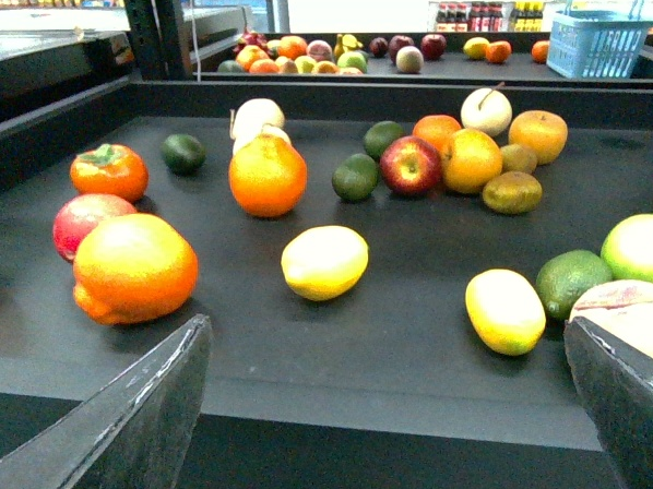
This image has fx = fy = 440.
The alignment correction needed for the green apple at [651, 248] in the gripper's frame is 254 millimetres right and 129 millimetres down.
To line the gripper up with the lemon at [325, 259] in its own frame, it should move 31 millimetres left and 152 millimetres down.
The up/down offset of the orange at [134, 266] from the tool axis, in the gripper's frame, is 129 millimetres down.
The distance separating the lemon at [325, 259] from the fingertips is 305 millimetres.
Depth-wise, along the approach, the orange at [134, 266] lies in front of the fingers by 215 millimetres.
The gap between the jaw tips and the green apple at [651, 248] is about 376 millimetres.
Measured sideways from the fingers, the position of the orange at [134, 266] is 184 millimetres left.
